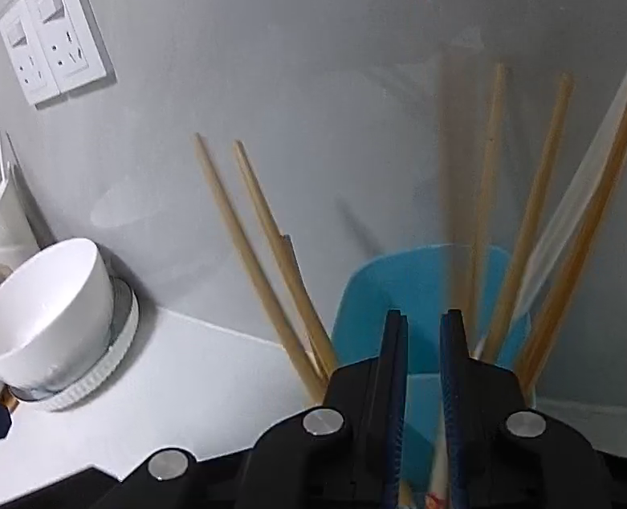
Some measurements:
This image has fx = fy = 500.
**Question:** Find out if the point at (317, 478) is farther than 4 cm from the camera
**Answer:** Yes

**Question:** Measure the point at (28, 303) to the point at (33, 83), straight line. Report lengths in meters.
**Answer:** 0.253 m

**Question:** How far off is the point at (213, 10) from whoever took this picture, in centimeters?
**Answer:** 21.3 cm

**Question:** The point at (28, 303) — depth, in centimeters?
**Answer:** 49.6 cm

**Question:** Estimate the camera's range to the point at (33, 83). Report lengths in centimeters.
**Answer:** 35.7 cm

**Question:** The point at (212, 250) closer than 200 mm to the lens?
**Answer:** No

